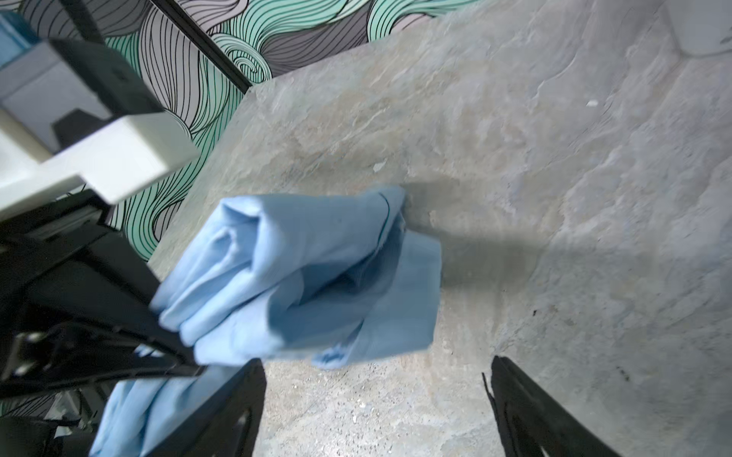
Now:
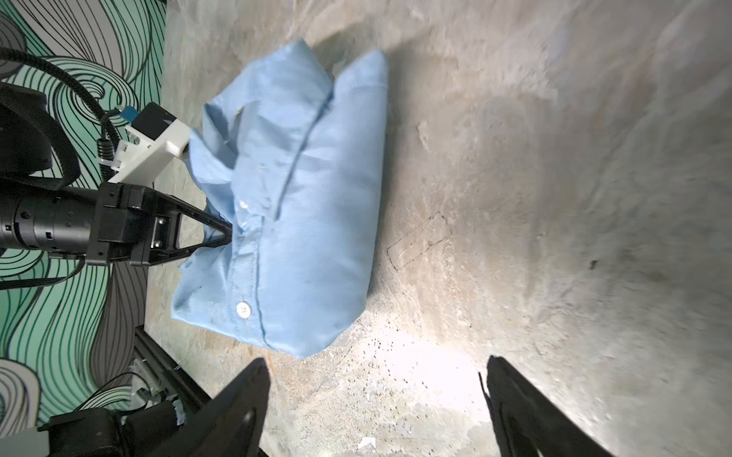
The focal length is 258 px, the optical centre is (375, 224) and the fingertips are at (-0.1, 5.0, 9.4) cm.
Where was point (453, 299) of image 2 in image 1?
[441, 332]
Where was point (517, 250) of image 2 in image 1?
[488, 300]
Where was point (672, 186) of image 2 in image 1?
[575, 270]
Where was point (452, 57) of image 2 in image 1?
[456, 178]
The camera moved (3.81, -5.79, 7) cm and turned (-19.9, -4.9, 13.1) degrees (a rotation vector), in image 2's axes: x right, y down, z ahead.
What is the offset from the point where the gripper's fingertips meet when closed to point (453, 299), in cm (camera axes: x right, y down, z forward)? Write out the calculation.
Match in image 1: (441, 332)
Lens distortion: small
Corrected for the turn = (441, 332) rotated by (19.9, 4.9, -13.1) degrees = (472, 220)
Shift in y = 220 - 299 = -79 px
Pixels from centre = 220 - 224 = -4 px
Depth = (focal length · move down - pixels from centre · move ahead) / shift = (258 · (-5.79) - (-4) · 7) / (-79) = (-1493.82 - (-28)) / (-79) = -1465.82 / (-79) = 18.6 cm
Right of the camera ≈ 5.6 cm
Down from the camera ≈ 5.0 cm
Offset = (right, down, depth) - fingertips = (5.6, 5.0, 18.6) - (-0.1, 5.0, 9.4) = (5.7, 0.0, 9.2) cm
If I closed now, would that point be between the fingertips? no
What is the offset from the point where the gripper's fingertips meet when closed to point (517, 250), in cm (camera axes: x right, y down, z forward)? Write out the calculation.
Match in image 1: (488, 300)
Lens distortion: small, but non-square pixels can throw off triangulation
Depth by eye ≈ 15.5 cm
Right of the camera = (x - centre x) · depth / focal length = (517 - 375) · 15.5 / 258 = 8.5 cm
Down from the camera = (y - centre y) · depth / focal length = (250 - 224) · 15.5 / 258 = 1.6 cm
Offset = (right, down, depth) - fingertips = (8.5, 1.6, 15.5) - (-0.1, 5.0, 9.4) = (8.6, -3.4, 6.1) cm
If I closed now, would that point be between the fingertips? no
